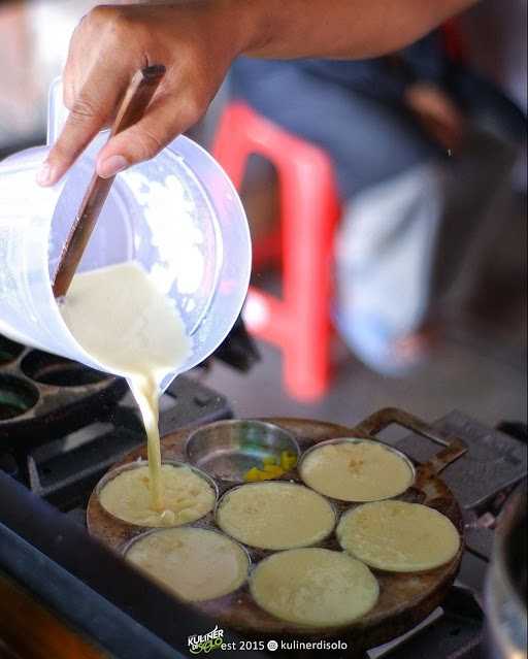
**So how long's the red plastic stool? Use a full sentence.**
In the real world, the longest dimension of the red plastic stool is about 0.41 m.

**how far the golden brown pancake seen at [314, 587] from the red plastic stool seen at [296, 240]
Use a full sentence.**
distance from the golden brown pancake seen at [314, 587] to the red plastic stool seen at [296, 240] is roughly 1.29 m

**Tell me the distance between the camera and the golden brown pancake seen at [314, 587]. Use a full sentence.**
The distance between the lens and the golden brown pancake seen at [314, 587] is 1.19 m.

**Give an estimate of the overall length of the golden brown pancake seen at [314, 587]. Use a full sentence.**
From one end to the other, the golden brown pancake seen at [314, 587] is roughly 0.09 m.

